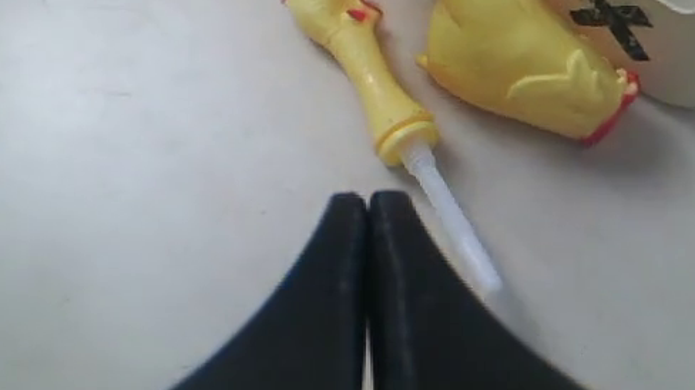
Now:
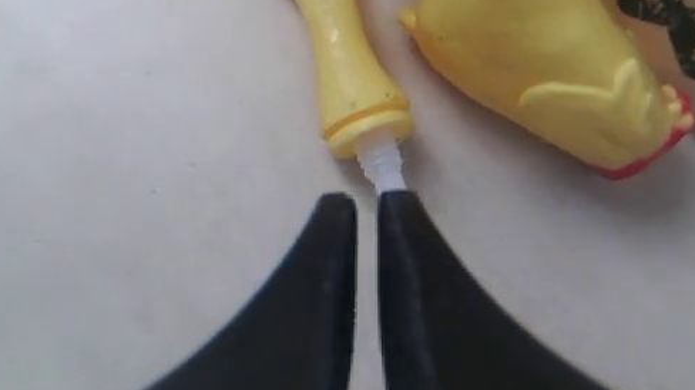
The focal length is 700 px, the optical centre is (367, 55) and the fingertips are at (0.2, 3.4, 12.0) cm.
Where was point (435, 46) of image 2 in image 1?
[443, 72]
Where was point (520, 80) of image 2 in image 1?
[504, 81]
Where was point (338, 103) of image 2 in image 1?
[380, 122]
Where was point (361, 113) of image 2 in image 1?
[397, 126]
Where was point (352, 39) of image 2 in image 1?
[383, 79]
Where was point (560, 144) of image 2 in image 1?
[547, 126]
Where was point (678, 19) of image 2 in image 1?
[611, 17]
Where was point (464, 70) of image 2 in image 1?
[466, 84]
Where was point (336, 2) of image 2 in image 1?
[368, 56]
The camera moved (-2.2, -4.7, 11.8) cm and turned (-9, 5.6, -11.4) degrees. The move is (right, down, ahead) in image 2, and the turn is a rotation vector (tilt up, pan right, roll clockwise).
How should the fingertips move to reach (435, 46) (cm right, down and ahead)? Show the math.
Match in image 1: (443, 72)
Lens distortion: small
With the camera's turn undone = (443, 72) rotated by (9, -5.6, 11.4) degrees = (381, -30)
Parallax in y = -30 - 46 = -76 px
Pixels from centre = -30 - 55 = -85 px
Depth = (focal length × move down - pixels from centre × move ahead) / parallax = (700 × (-4.7) - (-85) × 11.8) / (-76) = (-3290 - (-1003)) / (-76) = -2287 / (-76) = 30.1 cm
Right of the camera = (x - centre x) × depth / focal length = (435 - 367) × 30.1 / 700 = 2.9 cm
Down from the camera = (y - centre y) × depth / focal length = (46 - 55) × 30.1 / 700 = -0.4 cm
Offset = (right, down, depth) - fingertips = (2.9, -0.4, 30.1) - (0.2, 3.4, 12.0) = (2.7, -3.8, 18.1) cm
Would the fingertips close on that exact spot? no
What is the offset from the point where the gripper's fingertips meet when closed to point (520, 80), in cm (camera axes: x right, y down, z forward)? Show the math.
Match in image 1: (504, 81)
Lens distortion: small
With the camera's turn undone = (504, 81) rotated by (9, -5.6, 11.4) degrees = (438, -9)
Parallax in y = -9 - 80 = -89 px
Pixels from centre = -9 - 55 = -64 px
Depth = (focal length × move down - pixels from centre × move ahead) / parallax = (700 × (-4.7) - (-64) × 11.8) / (-89) = (-3290 - (-755.2)) / (-89) = -2534.8 / (-89) = 28.5 cm
Right of the camera = (x - centre x) × depth / focal length = (520 - 367) × 28.5 / 700 = 6.2 cm
Down from the camera = (y - centre y) × depth / focal length = (80 - 55) × 28.5 / 700 = 1.0 cm
Offset = (right, down, depth) - fingertips = (6.2, 1.0, 28.5) - (0.2, 3.4, 12.0) = (6.0, -2.4, 16.5) cm
Would the fingertips close on that exact spot? no
